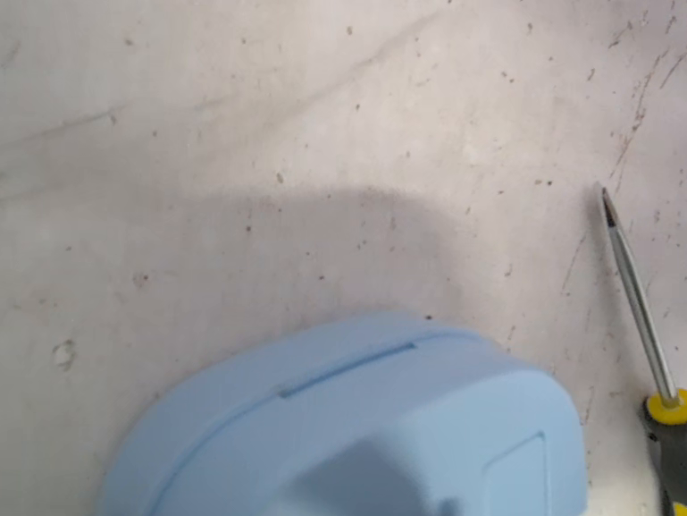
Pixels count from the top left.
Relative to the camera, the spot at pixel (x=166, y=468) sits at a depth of 0.09 metres.
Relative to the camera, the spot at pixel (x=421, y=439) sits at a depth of 0.10 metres.
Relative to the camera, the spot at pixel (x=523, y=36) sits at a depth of 0.16 metres.
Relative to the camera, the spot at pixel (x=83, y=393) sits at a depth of 0.10 metres.
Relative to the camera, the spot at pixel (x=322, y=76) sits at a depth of 0.12 metres.
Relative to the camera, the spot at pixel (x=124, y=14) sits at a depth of 0.10 metres.
